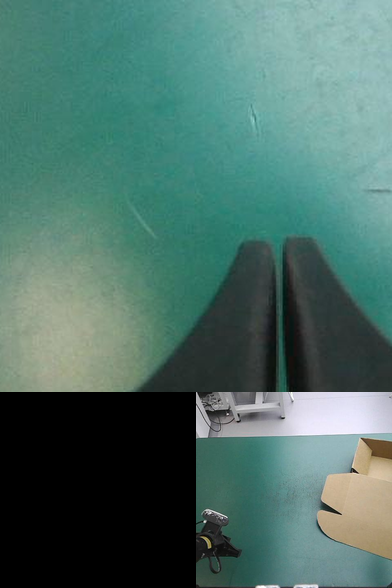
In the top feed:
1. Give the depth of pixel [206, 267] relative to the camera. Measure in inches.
9.0 inches
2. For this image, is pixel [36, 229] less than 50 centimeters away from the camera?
Yes
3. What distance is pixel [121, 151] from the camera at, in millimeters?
235 millimeters
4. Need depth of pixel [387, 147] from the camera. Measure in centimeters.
21.9 centimeters
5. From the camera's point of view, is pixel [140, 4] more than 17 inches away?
No
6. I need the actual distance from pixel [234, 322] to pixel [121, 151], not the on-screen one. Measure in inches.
6.0 inches
